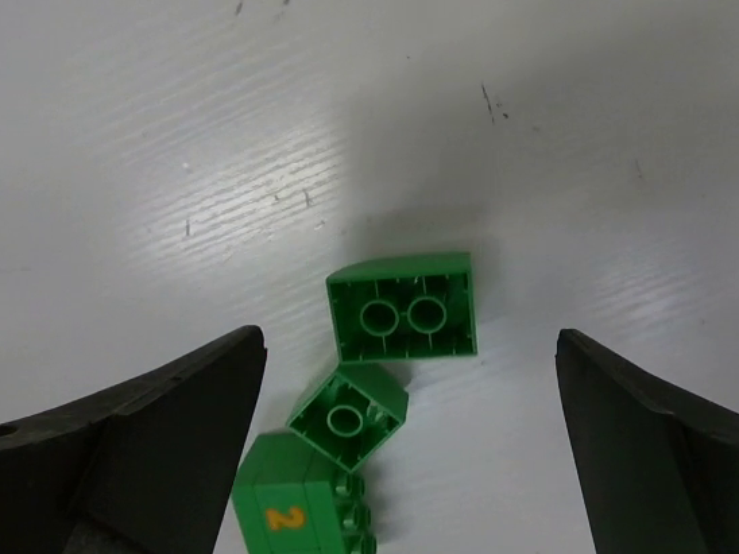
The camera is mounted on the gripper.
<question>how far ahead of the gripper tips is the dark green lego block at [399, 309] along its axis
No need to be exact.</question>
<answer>24 mm</answer>
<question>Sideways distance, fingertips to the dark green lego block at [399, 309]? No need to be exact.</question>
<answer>4 mm left</answer>
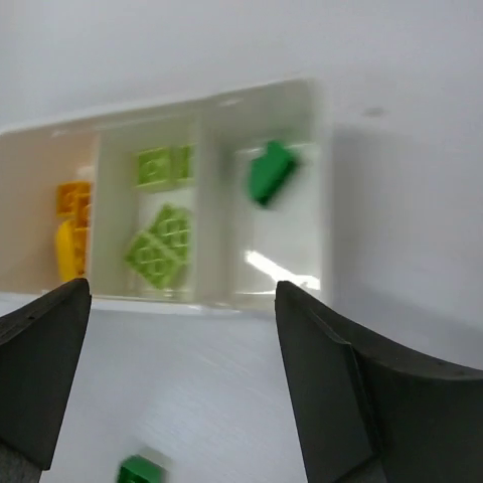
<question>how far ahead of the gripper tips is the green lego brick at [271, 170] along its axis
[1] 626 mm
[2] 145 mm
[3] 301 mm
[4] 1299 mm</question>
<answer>[2] 145 mm</answer>
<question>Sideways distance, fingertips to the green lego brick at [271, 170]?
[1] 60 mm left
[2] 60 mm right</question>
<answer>[2] 60 mm right</answer>
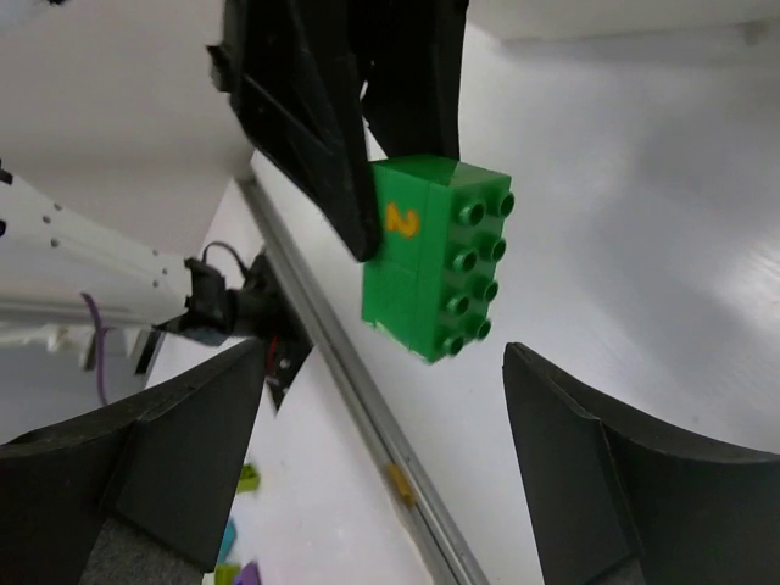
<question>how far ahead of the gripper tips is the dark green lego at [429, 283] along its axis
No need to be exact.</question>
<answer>22 mm</answer>
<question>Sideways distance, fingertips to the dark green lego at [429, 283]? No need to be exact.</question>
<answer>15 mm right</answer>
